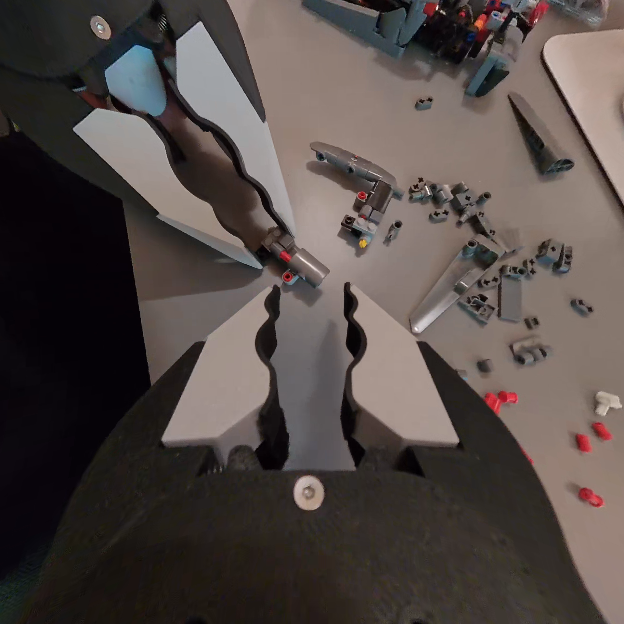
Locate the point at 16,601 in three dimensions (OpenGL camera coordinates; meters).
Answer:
(-0.251, -0.246, -0.222)

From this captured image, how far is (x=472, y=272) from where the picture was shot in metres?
0.186

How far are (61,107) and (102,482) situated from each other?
13.5 centimetres

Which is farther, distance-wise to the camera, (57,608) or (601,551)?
(601,551)

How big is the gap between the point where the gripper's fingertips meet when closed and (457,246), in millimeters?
123

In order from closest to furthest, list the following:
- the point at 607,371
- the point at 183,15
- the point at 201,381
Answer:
the point at 201,381 → the point at 183,15 → the point at 607,371

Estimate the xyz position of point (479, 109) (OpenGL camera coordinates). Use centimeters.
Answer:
(14.7, 17.8, -23.0)

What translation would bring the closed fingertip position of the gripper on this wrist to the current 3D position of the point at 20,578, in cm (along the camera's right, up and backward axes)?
(-23.7, -23.1, -6.0)

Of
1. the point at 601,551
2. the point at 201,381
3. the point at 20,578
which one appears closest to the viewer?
the point at 201,381

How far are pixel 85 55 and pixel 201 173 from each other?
0.095 meters

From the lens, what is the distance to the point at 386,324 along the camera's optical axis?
10.1cm

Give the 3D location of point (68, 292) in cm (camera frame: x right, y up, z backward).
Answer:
(-16.1, 1.3, -17.3)

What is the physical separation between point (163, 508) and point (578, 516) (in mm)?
243

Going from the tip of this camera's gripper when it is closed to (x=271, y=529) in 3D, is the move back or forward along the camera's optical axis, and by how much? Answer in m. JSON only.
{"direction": "back", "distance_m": 0.108}

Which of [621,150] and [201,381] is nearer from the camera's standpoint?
[201,381]

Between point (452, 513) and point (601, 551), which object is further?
point (601, 551)

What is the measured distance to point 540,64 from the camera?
25.0cm

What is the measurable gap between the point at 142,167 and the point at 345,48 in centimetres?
22.6

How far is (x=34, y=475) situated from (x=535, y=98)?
0.491 metres

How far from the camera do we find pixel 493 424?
0.217 ft

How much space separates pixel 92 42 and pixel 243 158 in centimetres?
6.2

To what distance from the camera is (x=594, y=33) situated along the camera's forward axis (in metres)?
0.260

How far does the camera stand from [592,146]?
0.228 metres

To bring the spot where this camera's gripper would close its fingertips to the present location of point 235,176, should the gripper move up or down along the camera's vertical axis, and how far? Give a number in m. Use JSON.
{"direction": "up", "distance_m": 0.085}

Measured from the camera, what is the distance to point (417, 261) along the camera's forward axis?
19.2cm

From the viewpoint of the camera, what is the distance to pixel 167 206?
12.9cm

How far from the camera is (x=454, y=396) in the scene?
7.3 centimetres
